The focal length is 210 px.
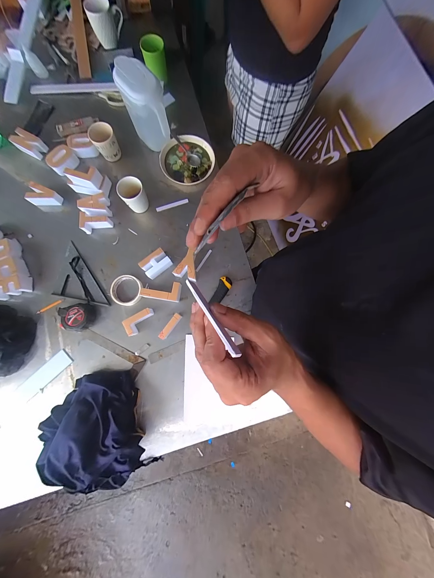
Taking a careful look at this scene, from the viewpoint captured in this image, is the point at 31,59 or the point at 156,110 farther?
the point at 31,59

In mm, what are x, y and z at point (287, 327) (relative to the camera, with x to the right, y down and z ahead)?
(122, 68, 362)

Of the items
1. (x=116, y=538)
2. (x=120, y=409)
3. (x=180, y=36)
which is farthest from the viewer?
(x=180, y=36)

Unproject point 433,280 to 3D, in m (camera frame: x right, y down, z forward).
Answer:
(0.178, -0.007, 0.171)

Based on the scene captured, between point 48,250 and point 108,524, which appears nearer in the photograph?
point 48,250

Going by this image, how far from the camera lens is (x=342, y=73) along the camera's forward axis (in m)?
0.829

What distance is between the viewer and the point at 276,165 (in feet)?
0.575

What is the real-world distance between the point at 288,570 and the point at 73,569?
1.212m

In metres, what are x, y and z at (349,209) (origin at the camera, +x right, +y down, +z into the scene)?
(0.164, -0.099, 0.258)

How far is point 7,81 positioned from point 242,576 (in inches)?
104.84

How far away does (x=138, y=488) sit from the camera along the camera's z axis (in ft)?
4.007

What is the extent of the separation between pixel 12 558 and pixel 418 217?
230.1 cm

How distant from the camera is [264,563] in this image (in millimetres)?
1206

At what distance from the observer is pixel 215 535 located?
120.3 centimetres

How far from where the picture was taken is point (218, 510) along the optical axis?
48.24 inches

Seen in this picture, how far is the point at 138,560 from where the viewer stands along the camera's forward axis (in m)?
1.176

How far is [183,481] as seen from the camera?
1251 millimetres

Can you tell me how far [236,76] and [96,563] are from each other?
7.802ft

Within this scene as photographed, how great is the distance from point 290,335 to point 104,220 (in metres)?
0.630

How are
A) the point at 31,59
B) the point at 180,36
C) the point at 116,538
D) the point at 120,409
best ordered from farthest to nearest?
the point at 180,36 → the point at 116,538 → the point at 31,59 → the point at 120,409

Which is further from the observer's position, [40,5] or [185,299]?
[40,5]

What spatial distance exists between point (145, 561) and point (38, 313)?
5.189 ft

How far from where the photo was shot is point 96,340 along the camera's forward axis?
2.044 feet
